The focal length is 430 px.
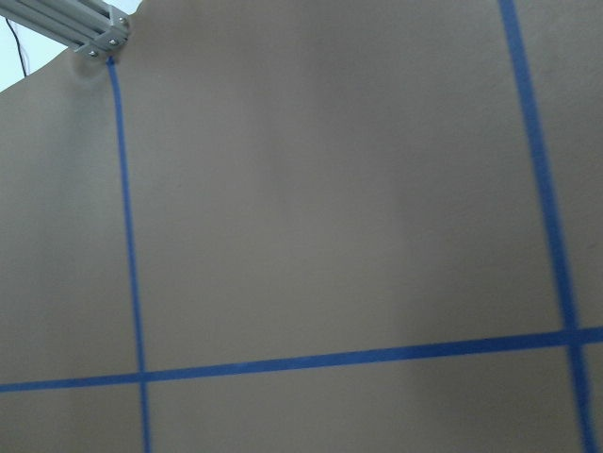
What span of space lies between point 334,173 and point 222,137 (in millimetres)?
128

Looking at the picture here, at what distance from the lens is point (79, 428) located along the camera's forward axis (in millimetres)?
495

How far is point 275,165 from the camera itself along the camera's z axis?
0.403 m

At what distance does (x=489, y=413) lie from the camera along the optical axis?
31.1 cm

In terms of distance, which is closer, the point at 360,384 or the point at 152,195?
the point at 360,384

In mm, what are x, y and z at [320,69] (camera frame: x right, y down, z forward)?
(17, -139, 389)

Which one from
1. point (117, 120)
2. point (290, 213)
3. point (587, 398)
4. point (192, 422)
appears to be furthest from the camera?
point (117, 120)

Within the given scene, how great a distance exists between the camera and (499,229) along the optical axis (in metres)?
0.317

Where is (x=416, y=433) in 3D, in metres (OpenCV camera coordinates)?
(0.088, 0.160, 0.333)

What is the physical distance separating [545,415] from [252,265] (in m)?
0.257

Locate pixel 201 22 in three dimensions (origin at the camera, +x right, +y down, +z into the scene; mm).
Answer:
(-105, -212, 454)

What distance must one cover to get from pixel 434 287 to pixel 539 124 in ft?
0.458

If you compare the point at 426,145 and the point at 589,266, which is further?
the point at 426,145

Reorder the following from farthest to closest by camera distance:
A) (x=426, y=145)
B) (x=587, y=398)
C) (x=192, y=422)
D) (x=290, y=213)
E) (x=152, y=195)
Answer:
1. (x=152, y=195)
2. (x=192, y=422)
3. (x=290, y=213)
4. (x=426, y=145)
5. (x=587, y=398)

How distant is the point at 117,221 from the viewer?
1.608 ft

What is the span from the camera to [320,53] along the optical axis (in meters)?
0.390

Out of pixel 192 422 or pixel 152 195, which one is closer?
pixel 192 422

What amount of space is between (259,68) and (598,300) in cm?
33.8

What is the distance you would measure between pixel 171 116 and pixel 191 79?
0.147 ft

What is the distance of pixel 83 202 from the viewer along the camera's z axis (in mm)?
517

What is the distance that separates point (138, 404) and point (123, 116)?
0.317m

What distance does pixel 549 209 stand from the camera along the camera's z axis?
303mm

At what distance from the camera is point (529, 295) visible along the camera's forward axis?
1.003 feet
